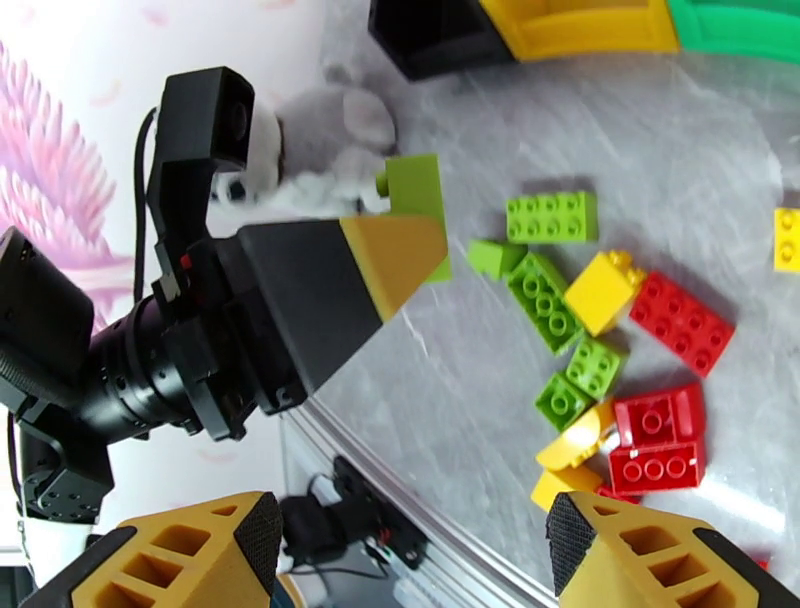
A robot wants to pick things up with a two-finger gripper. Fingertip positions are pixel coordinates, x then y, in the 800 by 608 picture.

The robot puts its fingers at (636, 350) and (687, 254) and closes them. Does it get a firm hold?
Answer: Yes

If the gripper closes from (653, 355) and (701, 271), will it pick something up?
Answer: Yes

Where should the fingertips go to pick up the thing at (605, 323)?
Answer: [[638, 344], [675, 255]]

